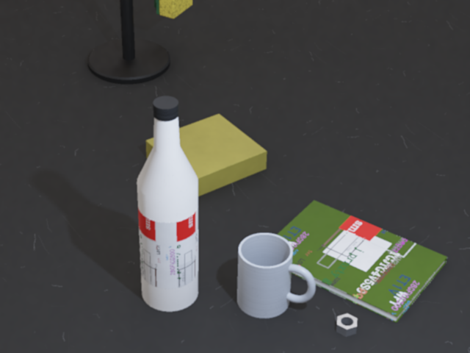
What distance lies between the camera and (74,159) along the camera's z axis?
1621 millimetres

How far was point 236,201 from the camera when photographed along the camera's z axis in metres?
1.542

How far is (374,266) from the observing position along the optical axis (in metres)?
1.409

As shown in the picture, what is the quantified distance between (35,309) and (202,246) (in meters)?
0.255

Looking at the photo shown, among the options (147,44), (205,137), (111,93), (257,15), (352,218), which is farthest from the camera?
(257,15)

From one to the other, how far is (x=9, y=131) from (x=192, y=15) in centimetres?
52.1

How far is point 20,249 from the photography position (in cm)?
144.0

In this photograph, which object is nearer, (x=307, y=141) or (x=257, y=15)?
(x=307, y=141)

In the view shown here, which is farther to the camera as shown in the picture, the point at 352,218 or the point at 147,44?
the point at 147,44

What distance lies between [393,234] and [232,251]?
0.771 ft

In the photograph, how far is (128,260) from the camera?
1.425 meters

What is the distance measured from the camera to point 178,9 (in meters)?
1.767

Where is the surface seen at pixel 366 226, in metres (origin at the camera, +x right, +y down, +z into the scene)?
(0.193, 0.073, 1.480)

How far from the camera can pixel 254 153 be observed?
1584 mm

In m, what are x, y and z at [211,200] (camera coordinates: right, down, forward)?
(-0.035, 0.036, 1.542)

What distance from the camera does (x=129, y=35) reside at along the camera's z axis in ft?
5.994

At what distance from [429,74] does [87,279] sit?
80.5 cm

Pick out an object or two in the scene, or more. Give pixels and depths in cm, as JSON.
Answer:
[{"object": "bottle", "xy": [168, 216], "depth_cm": 125.1}, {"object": "box", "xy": [218, 152], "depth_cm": 158.4}]
